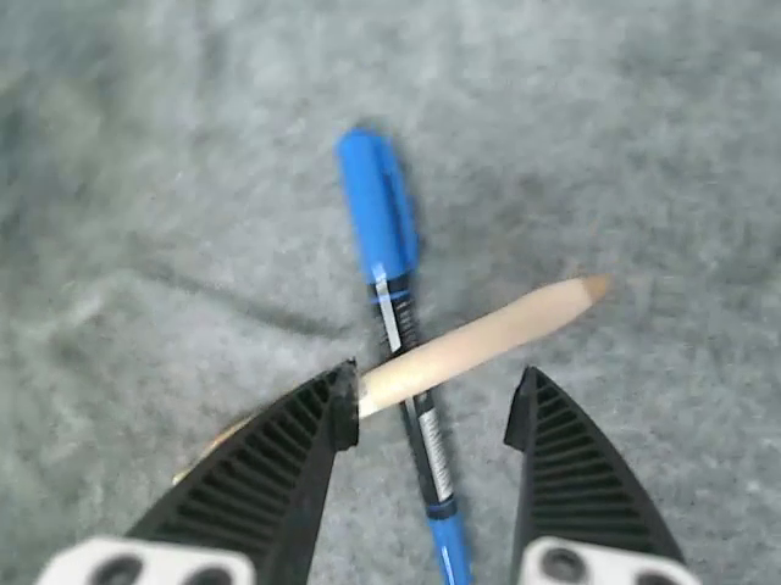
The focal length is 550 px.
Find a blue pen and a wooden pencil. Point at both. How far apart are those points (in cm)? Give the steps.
Blue pen: pixel (380, 226), depth ≈ 14.8 cm
Wooden pencil: pixel (488, 332), depth ≈ 14.1 cm
Offset in the image plane ≈ 4.0 cm
Depth offset = 14.8 - 14.1 = 0.7 cm
Distance = √(offset in the image plane² + depth offset²) = √(4.0² + 0.7²) = 4.1 cm
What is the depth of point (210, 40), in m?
0.152
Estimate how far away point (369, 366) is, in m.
0.167
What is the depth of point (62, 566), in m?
0.070
